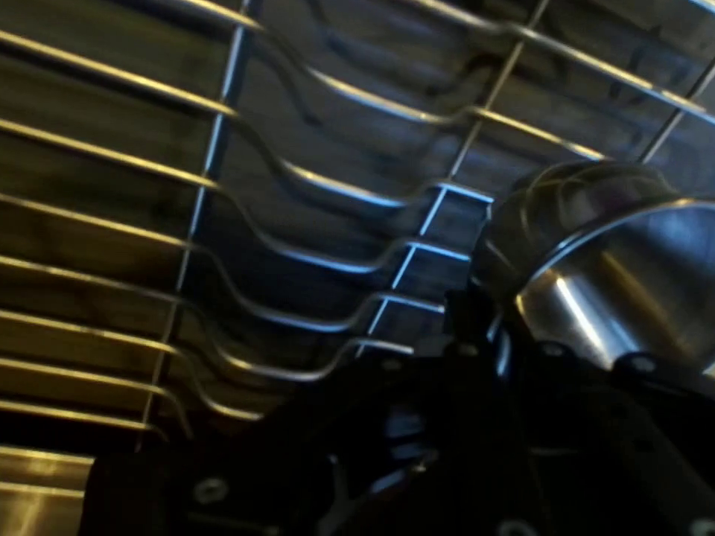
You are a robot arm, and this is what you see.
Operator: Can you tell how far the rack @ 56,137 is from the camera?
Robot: roughly 20.4cm
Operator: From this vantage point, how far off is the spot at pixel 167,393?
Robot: roughly 27.7cm
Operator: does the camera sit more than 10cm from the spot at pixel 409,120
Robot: yep
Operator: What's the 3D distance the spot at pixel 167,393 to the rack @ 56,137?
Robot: roughly 13.3cm
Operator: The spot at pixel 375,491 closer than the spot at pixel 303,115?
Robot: yep
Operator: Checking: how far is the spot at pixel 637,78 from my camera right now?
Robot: roughly 21.8cm
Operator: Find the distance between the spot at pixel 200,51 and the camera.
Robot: roughly 19.5cm
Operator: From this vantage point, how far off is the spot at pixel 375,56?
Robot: roughly 20.4cm
